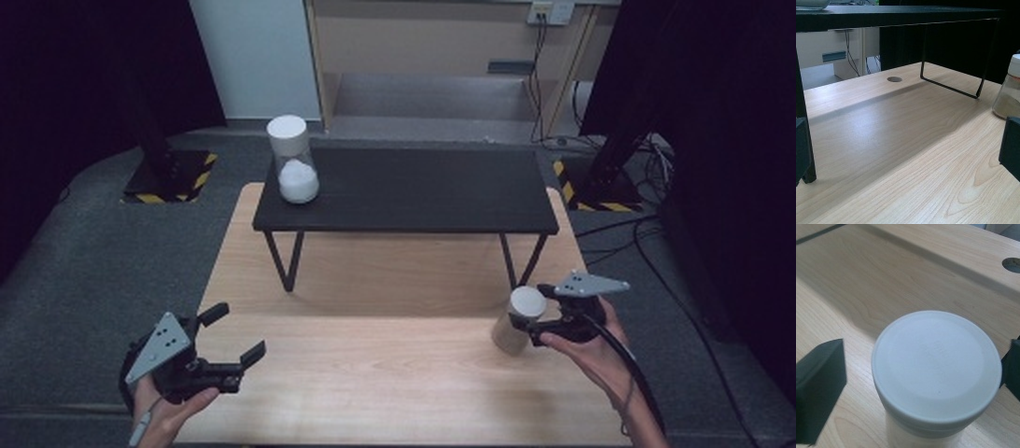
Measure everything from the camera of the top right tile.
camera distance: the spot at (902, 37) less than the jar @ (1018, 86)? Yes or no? no
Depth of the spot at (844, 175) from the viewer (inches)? 14.4 inches
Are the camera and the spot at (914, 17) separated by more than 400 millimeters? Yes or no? no
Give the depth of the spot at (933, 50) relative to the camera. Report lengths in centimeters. 153.1 centimeters
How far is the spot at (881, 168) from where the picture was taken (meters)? 0.396 meters
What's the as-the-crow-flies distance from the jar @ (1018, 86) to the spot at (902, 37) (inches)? 49.8 inches
